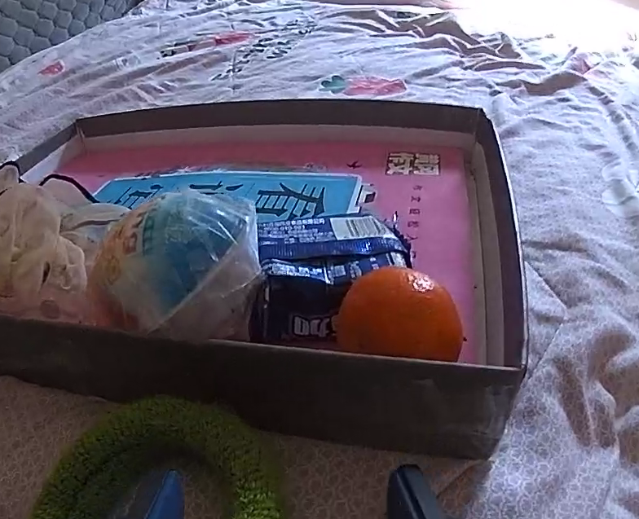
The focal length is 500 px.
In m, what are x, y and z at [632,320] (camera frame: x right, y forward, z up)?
(0.135, 0.184, -0.020)

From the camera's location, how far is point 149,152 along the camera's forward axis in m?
0.343

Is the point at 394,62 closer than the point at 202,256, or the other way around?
the point at 202,256

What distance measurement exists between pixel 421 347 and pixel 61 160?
1.069 feet

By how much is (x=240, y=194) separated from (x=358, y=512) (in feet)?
0.626

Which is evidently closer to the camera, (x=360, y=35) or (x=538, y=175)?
(x=538, y=175)

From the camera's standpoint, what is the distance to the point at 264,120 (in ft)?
1.089

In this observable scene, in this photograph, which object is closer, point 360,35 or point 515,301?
point 515,301

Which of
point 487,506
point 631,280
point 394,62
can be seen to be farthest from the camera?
point 394,62

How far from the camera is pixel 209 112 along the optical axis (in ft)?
1.110

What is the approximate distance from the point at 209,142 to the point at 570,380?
0.911 ft

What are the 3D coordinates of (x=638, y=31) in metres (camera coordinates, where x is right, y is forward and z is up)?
(0.583, 0.719, 0.449)

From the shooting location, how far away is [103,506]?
0.115m

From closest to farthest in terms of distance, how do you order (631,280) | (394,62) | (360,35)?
(631,280) → (394,62) → (360,35)

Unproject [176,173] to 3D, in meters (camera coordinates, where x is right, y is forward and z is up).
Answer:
(-0.089, 0.307, 0.057)

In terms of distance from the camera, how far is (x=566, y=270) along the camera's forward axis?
20.9cm

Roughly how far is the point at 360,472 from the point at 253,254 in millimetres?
70

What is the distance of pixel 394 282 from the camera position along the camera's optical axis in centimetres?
14.0

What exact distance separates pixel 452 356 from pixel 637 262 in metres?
0.146

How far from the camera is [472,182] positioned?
0.262 m

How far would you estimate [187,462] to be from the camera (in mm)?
129

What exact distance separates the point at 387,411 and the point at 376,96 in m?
0.334

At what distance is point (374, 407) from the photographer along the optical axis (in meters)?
0.131
